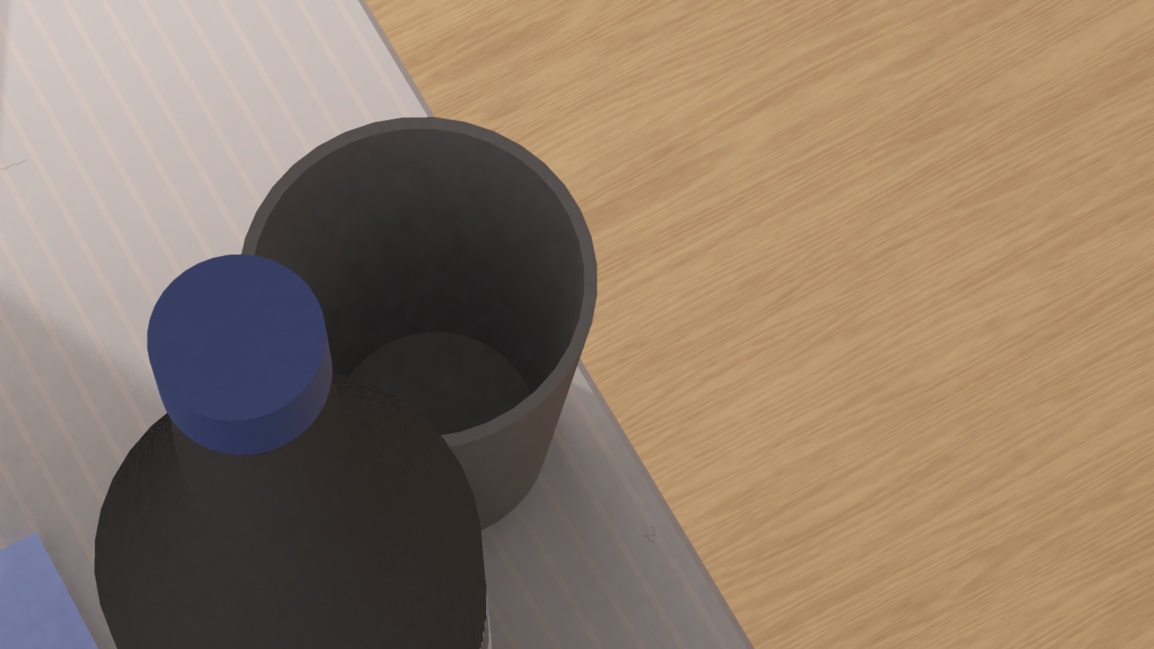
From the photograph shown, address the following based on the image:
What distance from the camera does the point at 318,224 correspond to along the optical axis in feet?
2.894

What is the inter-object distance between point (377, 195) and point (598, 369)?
3.474 ft

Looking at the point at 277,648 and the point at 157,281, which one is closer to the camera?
the point at 277,648

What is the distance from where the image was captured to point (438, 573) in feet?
2.364

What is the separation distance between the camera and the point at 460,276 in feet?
3.027

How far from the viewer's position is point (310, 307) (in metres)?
0.632

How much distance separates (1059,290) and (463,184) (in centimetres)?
110.9

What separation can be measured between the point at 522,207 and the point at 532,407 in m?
0.060

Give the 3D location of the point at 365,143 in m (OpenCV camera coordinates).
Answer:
(-0.049, -0.042, 0.865)

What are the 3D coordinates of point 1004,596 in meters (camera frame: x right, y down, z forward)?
(0.215, 0.137, 1.897)

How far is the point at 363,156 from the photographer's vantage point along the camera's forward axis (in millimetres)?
870

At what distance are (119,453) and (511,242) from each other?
12.1 cm

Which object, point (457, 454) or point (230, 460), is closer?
point (230, 460)

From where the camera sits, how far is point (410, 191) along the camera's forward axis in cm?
88.8

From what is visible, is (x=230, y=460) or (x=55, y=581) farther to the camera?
(x=55, y=581)

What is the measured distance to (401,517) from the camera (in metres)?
0.706

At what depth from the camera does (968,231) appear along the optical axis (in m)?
1.970
